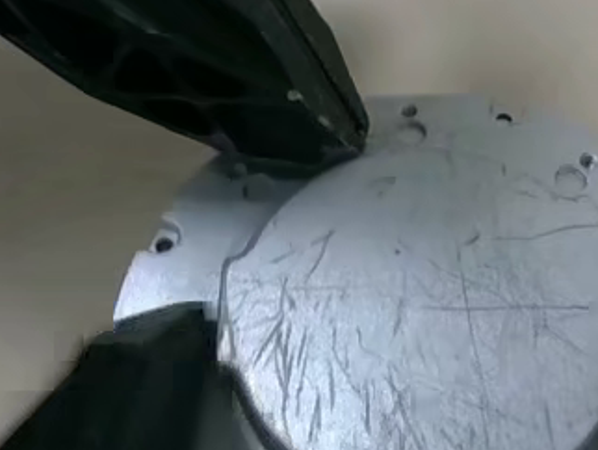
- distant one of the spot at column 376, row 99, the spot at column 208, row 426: the spot at column 376, row 99
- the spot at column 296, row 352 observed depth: 93 millimetres
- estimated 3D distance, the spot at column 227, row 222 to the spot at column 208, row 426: 30 millimetres
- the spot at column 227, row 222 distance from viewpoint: 108 millimetres
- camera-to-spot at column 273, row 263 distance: 100 millimetres
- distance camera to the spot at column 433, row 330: 93 millimetres
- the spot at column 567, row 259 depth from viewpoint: 97 millimetres
